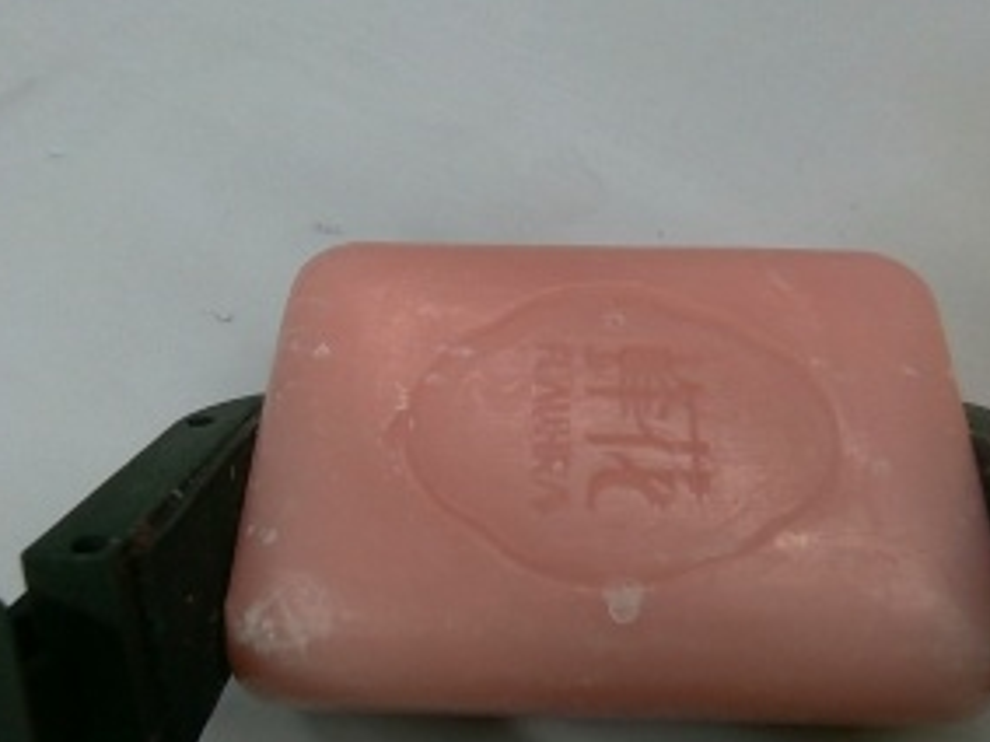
depth of the pink soap bar
Measure in inches. Digits only. 2.7
The pink soap bar — how long is it? Measure in inches. Digits only. 2.8
Before I do anything, I need to know how wide the pink soap bar is. Measure in inches. Digits only. 1.9
